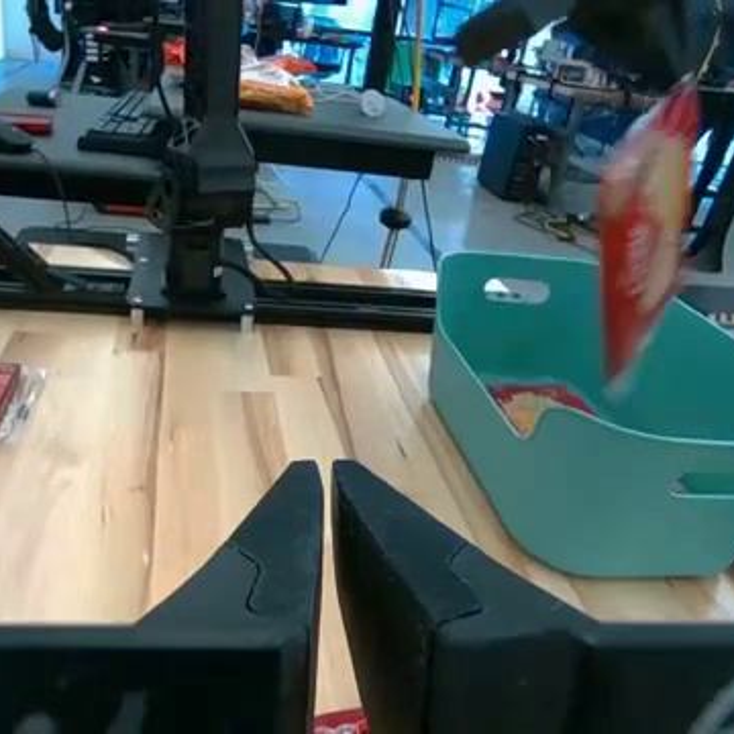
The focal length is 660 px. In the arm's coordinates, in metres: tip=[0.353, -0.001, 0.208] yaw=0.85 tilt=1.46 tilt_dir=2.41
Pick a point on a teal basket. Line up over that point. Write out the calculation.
Teal basket: pixel (643, 488)
Spot straight below the gripper: below the image
Error right in the image ≈ 0.209 m
Error up in the image ≈ 0.204 m
Image right, in the arm's axes = (cos(yaw), sin(yaw)) = (cos(0.85), sin(0.85)) = (0.660, 0.751)
Image up, in the arm's axes = (-sin(yaw), cos(yaw)) = (-0.751, 0.660)
Move = error right × image right + error up × image up = 0.209 × (0.660, 0.751) + 0.204 × (-0.751, 0.660) = (-0.015, 0.292) m
Goal = tip + move = (0.353, -0.001) + (-0.015, 0.292) = (0.338, 0.291) m
Distance to move = √((-0.015)² + 0.292²) = 0.292 m
Lined up before the move (within 0.02 m)? 0.292 ≥ 0.02, so no
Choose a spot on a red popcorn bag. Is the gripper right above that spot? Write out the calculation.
Red popcorn bag: pixel (643, 200)
Spot straight below the gripper: below the image
Error right in the image ≈ 0.177 m
Error up in the image ≈ 0.247 m
Image right, in the arm's axes = (cos(yaw), sin(yaw)) = (cos(0.85), sin(0.85)) = (0.660, 0.751)
Image up, in the arm's axes = (-sin(yaw), cos(yaw)) = (-0.751, 0.660)
Move = error right × image right + error up × image up = 0.177 × (0.660, 0.751) + 0.247 × (-0.751, 0.660) = (-0.069, 0.296) m
Goal = tip + move = (0.353, -0.001) + (-0.069, 0.296) = (0.284, 0.295) m
Distance to move = √((-0.069)² + 0.296²) = 0.304 m
Lined up (within 0.02 m)? 0.304 ≥ 0.02, so no
